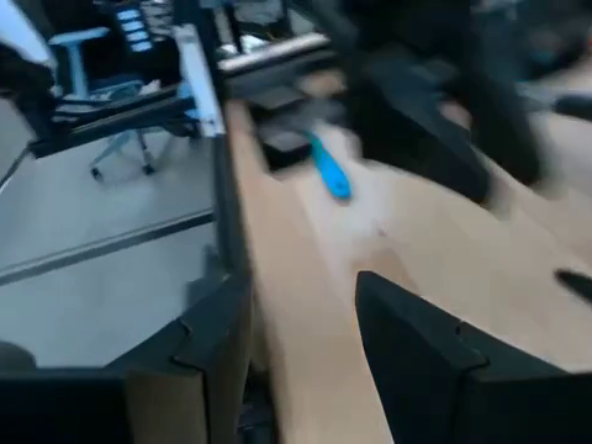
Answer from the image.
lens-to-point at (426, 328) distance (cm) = 7
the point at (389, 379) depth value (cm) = 9
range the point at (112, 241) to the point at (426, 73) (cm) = 182
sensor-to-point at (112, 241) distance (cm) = 177
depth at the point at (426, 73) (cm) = 18
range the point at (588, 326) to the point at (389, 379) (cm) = 18
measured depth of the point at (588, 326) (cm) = 21
